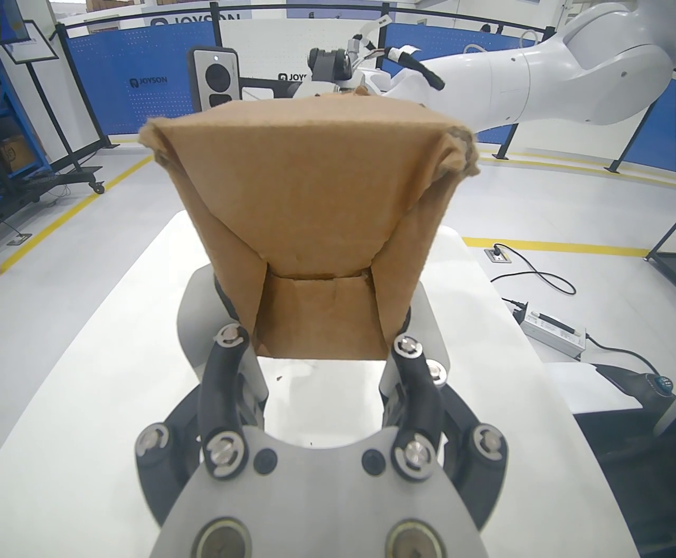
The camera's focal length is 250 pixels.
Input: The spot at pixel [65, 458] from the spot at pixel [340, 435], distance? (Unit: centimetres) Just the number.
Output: 25.5
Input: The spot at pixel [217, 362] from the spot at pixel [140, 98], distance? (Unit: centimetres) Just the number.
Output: 337.0
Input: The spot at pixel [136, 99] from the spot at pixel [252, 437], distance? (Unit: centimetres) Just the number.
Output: 342.4
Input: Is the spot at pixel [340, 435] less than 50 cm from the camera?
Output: yes
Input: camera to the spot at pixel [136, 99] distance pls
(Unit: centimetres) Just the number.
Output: 231.4
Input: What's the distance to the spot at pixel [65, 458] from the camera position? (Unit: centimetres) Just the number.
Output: 20.6
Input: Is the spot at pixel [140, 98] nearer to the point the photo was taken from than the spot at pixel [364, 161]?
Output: no
